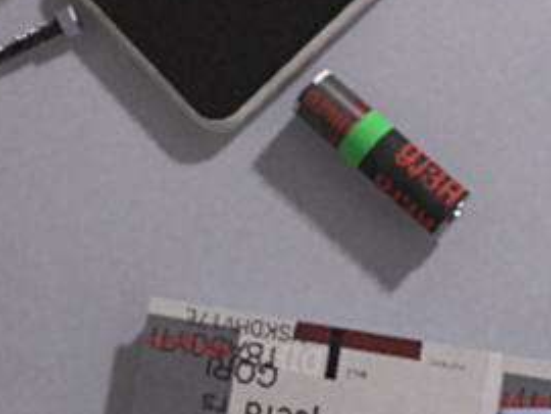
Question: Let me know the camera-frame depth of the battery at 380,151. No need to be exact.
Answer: 0.29 metres

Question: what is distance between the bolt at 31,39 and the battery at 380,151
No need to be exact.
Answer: 0.10 metres

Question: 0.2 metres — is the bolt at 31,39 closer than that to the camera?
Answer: No

